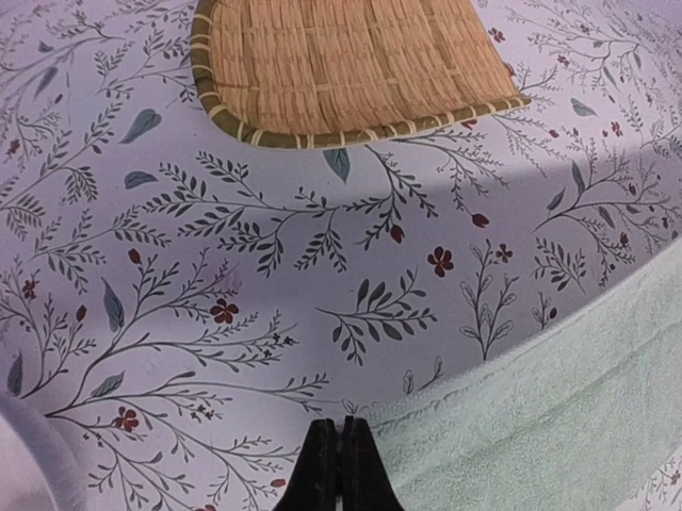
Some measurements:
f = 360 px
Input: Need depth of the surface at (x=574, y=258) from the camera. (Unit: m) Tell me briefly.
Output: Measured from the camera, the surface at (x=574, y=258) is 0.223 meters away.
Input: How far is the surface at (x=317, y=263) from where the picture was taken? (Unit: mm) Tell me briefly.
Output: Relative to the camera, the surface at (x=317, y=263) sits at a depth of 201 millimeters.
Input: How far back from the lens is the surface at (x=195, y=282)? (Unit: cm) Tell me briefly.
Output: Measured from the camera, the surface at (x=195, y=282) is 19.1 centimeters away.
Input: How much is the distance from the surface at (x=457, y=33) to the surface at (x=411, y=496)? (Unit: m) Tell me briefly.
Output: The distance of the surface at (x=457, y=33) from the surface at (x=411, y=496) is about 0.306 meters.
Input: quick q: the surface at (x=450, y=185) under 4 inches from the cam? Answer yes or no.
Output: No
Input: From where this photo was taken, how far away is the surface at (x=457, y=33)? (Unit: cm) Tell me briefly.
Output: From the lens, the surface at (x=457, y=33) is about 22.2 centimeters away.
